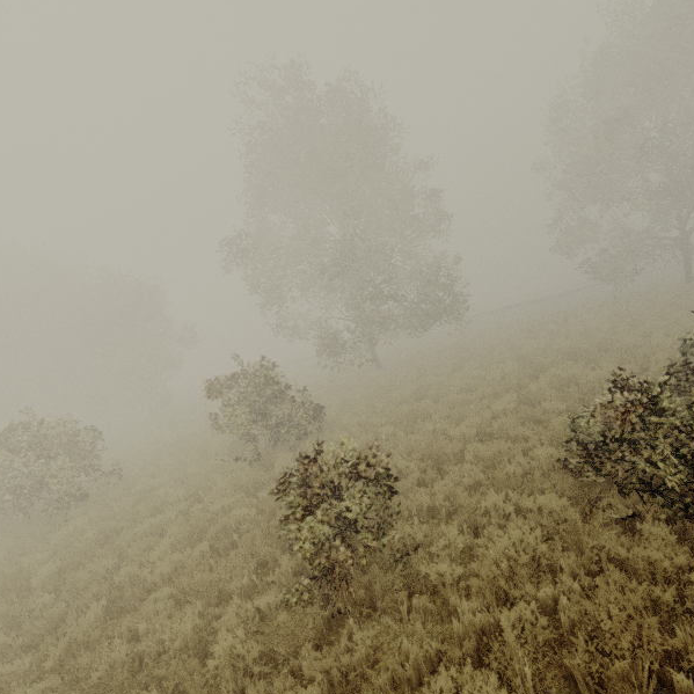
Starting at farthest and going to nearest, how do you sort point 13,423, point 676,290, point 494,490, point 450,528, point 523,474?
point 676,290, point 13,423, point 523,474, point 494,490, point 450,528

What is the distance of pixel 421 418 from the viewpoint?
37.8 ft

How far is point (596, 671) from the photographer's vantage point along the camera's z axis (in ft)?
11.1

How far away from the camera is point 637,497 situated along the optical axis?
546 centimetres

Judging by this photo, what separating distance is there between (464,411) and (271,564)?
754cm

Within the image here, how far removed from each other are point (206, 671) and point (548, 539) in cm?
506

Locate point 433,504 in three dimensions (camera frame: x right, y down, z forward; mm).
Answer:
(1663, 3003, 7023)

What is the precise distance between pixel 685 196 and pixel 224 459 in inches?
1125

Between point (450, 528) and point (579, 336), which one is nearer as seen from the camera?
point (450, 528)

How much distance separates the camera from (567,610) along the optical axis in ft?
13.0

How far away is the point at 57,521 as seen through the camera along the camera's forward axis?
11115 mm

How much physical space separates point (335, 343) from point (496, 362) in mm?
8206

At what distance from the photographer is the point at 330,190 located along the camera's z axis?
71.6ft

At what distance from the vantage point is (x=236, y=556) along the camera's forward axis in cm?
664

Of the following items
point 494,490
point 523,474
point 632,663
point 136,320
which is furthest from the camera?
point 136,320

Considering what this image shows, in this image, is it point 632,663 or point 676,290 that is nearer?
point 632,663

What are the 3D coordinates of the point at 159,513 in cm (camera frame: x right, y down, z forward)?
(-509, 453, 1017)

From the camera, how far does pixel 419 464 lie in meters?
8.56

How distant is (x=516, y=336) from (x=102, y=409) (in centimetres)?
3058

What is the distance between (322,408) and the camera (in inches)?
526

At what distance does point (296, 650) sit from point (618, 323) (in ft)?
62.7

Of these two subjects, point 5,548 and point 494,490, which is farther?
point 5,548
